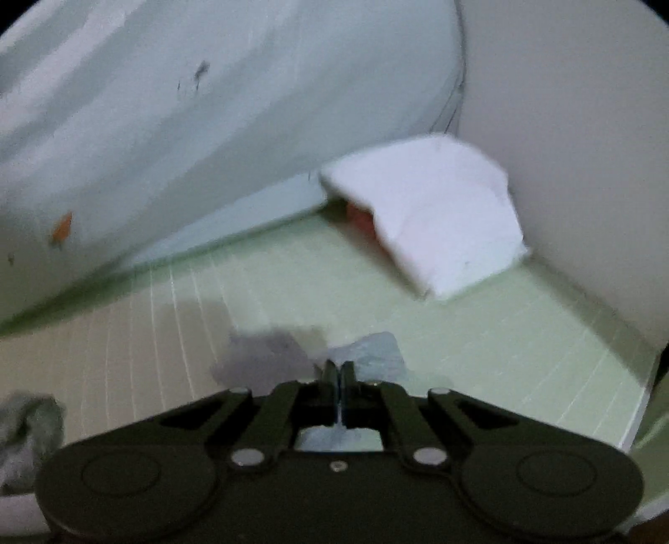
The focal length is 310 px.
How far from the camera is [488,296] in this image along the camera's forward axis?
0.410m

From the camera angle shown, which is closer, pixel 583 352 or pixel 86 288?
pixel 583 352

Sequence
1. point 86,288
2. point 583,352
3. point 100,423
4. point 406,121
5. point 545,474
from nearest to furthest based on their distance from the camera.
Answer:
point 545,474, point 100,423, point 583,352, point 86,288, point 406,121

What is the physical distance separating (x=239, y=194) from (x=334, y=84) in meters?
0.237

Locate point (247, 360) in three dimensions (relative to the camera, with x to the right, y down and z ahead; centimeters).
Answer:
(-9.7, 7.1, 31.3)

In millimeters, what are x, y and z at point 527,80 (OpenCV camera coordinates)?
(322, -365, 375)

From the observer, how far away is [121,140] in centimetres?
29.4

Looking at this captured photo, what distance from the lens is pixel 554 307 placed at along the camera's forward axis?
0.386 metres

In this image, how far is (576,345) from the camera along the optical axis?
32.6cm

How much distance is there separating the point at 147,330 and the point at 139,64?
0.350 metres

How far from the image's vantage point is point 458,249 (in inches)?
15.58

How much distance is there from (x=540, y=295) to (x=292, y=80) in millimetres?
487

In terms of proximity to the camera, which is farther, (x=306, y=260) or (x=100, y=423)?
(x=306, y=260)

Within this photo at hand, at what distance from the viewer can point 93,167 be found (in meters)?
0.290

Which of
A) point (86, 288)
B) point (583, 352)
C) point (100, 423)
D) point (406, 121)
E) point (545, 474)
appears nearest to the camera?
point (545, 474)

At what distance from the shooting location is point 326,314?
1.268ft

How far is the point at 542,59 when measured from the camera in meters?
0.323

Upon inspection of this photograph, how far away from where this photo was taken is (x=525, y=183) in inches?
18.34

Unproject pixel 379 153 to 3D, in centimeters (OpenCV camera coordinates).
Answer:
(6.8, -24.7, 51.7)

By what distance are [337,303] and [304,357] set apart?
0.111 meters

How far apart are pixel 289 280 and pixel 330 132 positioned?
257mm

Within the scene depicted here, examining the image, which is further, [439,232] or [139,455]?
[439,232]

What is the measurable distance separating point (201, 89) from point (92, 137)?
6.21 inches
